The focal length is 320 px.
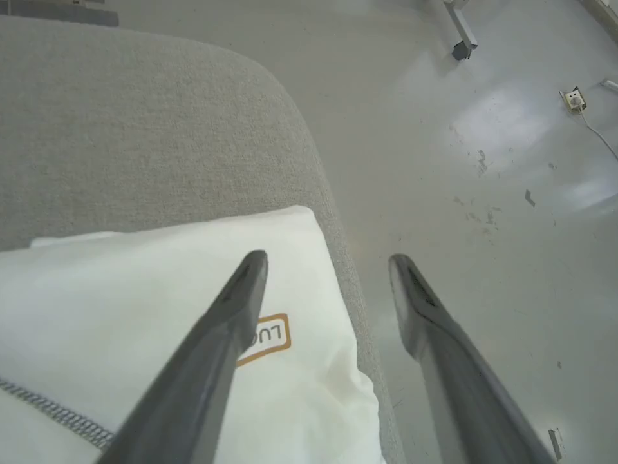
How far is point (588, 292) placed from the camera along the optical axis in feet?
3.248

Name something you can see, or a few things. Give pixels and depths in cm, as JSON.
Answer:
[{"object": "grey fabric-covered desk", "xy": [64, 129], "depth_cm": 19.3}]

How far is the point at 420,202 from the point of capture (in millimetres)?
839

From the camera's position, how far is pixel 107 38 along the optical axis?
236mm

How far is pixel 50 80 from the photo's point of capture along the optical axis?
20.3 centimetres

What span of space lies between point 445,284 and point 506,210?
386 mm

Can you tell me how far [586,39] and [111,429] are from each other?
2.801m

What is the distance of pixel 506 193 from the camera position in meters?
0.996

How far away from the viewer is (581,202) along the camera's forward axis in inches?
45.54

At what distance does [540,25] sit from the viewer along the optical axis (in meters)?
1.615

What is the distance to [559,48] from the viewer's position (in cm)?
160.4

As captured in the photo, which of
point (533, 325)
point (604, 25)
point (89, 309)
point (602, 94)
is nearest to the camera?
point (89, 309)

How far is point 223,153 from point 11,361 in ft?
0.543

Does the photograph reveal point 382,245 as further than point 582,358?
No

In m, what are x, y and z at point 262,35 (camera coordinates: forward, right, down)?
(0.800, -0.118, -0.501)

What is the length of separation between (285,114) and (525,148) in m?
1.187

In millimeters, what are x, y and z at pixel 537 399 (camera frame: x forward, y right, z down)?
(765, 573, 419)

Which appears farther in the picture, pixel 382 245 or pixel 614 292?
pixel 614 292
